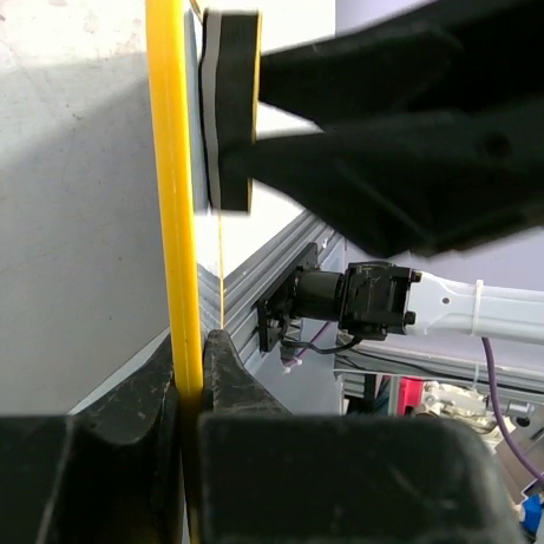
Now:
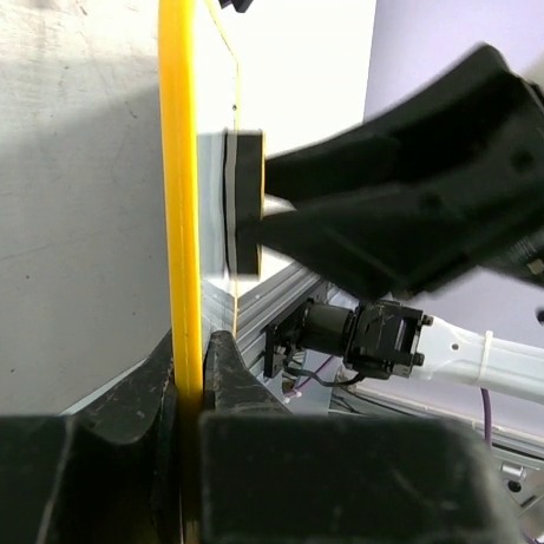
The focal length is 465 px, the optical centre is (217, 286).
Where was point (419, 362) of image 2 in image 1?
[411, 321]
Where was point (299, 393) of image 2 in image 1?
[299, 361]
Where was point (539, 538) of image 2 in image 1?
out of view
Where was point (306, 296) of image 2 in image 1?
[295, 265]
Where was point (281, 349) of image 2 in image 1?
[274, 323]
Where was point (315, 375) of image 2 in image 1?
[311, 345]
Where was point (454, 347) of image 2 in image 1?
[445, 301]
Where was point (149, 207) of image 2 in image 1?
[110, 208]
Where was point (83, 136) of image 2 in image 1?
[24, 150]
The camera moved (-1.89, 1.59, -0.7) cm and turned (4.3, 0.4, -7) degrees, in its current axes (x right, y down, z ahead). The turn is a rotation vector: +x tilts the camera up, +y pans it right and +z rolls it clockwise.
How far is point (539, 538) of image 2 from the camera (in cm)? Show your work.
Match in image 1: out of view, so can't triangulate
Depth by eye ≈ 70.0 cm
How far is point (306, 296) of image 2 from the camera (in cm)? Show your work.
Match in image 1: (295, 265)
Lens distortion: small
With the camera's turn undone = (295, 265) rotated by (-4.3, -0.4, 7) degrees = (292, 309)
Disparity in x = 292 - 306 = -14 px
Pixels from centre = 292 - 217 = 75 px
Depth = (focal length × move right - pixels from centre × move ahead) / disparity = (465 × (-1.89) - 75 × (-0.7)) / (-14) = (-878.85 - (-52.5)) / (-14) = -826.35 / (-14) = 59.0 cm
